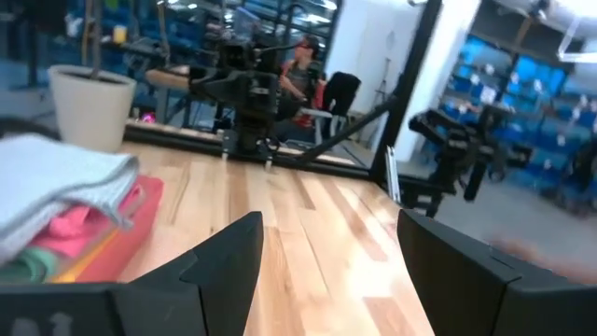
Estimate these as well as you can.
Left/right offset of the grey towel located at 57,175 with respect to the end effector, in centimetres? Roughly 25.5 centimetres to the left for the grey towel located at 57,175.
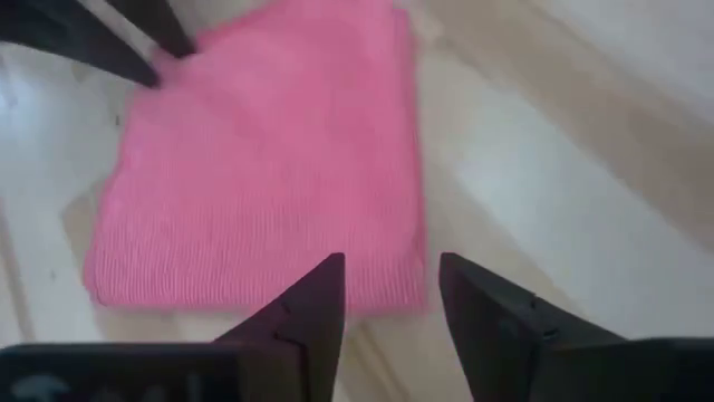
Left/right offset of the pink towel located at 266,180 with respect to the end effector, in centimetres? Roughly 5.5 centimetres to the left for the pink towel located at 266,180.
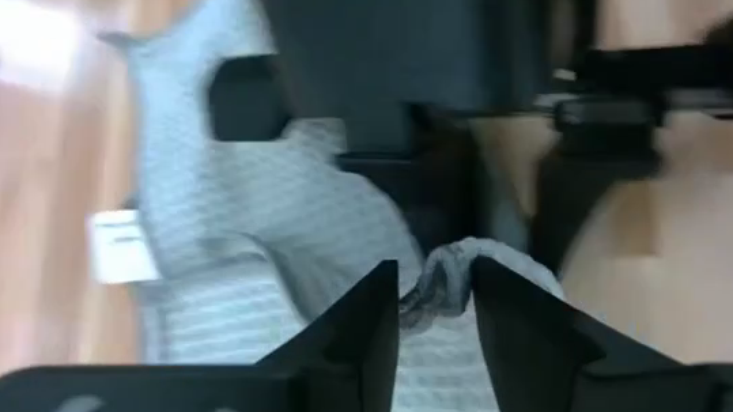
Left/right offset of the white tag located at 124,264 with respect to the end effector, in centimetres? Roughly 14.7 centimetres to the left for the white tag located at 124,264.
